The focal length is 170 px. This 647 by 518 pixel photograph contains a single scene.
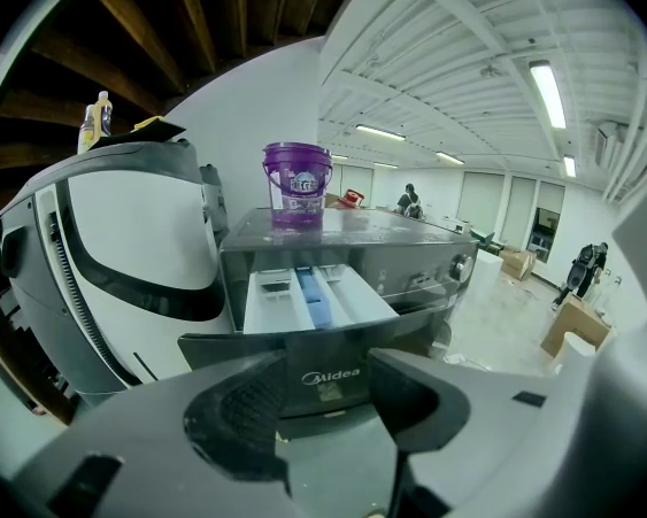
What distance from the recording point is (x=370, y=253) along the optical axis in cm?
26.5

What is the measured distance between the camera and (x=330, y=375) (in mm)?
113

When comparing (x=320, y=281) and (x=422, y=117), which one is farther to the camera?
(x=422, y=117)

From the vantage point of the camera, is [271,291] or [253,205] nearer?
[271,291]

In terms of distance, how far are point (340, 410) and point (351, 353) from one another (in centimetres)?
7.0

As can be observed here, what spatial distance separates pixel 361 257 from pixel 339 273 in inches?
1.72

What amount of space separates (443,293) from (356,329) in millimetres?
383

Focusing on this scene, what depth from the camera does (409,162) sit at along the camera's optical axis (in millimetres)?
5391

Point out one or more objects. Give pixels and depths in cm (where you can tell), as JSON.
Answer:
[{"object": "purple bucket", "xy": [298, 182], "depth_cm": 37.3}, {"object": "drawer", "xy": [313, 302]}]

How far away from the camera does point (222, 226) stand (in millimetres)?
1221

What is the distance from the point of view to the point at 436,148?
3.874 meters

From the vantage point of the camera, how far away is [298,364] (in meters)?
0.107

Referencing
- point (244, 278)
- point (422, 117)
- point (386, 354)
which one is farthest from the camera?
point (422, 117)

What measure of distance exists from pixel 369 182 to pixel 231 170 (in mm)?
5721

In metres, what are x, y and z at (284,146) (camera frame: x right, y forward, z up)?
(-0.086, 0.339, 0.248)

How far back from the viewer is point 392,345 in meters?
0.112

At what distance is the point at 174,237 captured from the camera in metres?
0.337

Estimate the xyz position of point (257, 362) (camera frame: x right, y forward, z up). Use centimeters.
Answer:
(-3.5, 8.0, -5.5)
